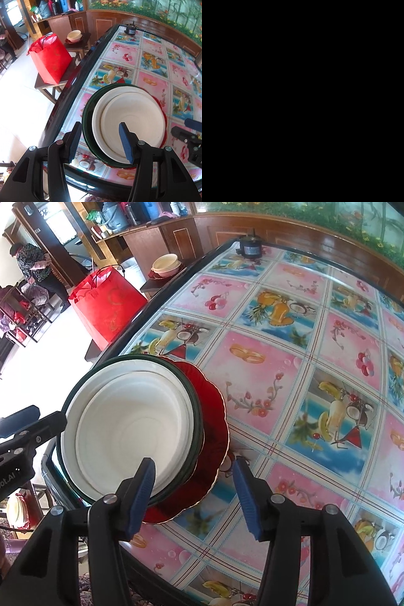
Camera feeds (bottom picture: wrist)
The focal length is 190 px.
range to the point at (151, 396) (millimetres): 203
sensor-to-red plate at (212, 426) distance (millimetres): 192
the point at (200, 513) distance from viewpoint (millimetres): 196
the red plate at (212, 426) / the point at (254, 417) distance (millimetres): 68
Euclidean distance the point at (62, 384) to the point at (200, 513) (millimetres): 1760
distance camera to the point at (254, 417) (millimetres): 232
